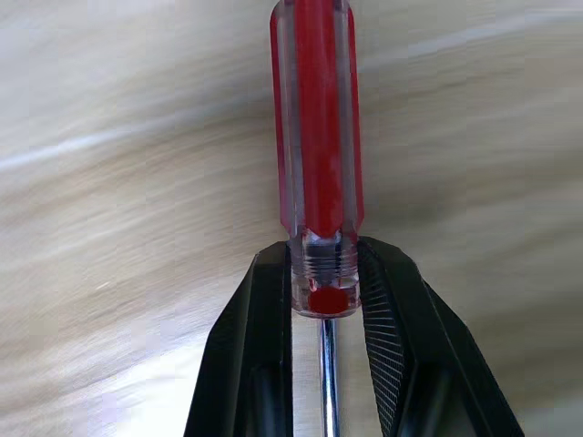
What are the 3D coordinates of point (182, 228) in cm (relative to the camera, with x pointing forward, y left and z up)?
(12.2, 3.7, -0.3)

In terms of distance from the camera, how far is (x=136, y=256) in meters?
0.122

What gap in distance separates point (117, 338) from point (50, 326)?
0.023 metres

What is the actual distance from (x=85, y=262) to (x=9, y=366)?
0.044 m

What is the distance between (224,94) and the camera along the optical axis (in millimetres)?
123

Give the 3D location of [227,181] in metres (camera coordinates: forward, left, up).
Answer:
(0.123, 0.022, 0.013)

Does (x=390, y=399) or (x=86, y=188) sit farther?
(x=86, y=188)

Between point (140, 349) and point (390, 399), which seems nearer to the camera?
point (390, 399)

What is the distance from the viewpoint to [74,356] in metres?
0.122

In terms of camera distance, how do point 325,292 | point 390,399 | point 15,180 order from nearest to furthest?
point 390,399 < point 325,292 < point 15,180

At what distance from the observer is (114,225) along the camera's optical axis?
12.2cm

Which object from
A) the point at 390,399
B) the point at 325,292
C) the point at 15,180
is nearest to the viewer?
the point at 390,399

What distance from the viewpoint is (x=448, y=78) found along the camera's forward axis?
0.124m

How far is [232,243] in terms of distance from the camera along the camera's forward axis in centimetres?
12.3

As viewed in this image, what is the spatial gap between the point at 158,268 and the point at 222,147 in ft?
0.154

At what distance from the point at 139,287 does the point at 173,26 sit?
91mm

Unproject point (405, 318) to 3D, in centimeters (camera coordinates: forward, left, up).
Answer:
(6.4, -2.1, -1.8)

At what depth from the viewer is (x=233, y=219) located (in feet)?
0.403

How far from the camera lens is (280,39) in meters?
0.088

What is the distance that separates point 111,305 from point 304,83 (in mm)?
97

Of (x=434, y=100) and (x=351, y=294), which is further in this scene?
(x=434, y=100)

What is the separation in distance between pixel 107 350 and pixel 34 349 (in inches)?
0.98

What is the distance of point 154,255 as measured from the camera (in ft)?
0.401
